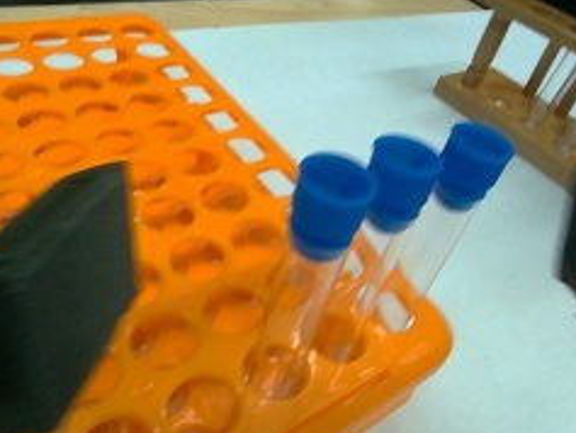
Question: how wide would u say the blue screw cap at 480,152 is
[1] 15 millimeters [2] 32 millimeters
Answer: [1]

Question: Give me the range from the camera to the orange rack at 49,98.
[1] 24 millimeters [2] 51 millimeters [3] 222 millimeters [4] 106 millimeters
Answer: [3]

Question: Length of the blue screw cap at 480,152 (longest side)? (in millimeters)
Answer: 22 millimeters

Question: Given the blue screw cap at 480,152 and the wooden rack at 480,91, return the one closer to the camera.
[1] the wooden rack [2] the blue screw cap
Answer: [2]

